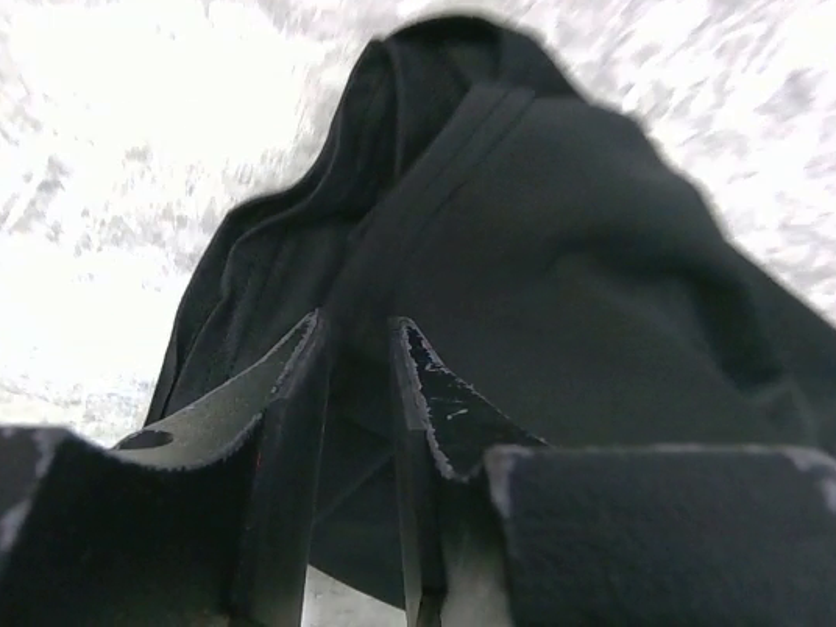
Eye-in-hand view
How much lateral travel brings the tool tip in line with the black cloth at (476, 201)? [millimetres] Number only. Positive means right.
+33

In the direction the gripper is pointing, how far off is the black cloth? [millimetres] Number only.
46

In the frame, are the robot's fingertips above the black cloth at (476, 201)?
no

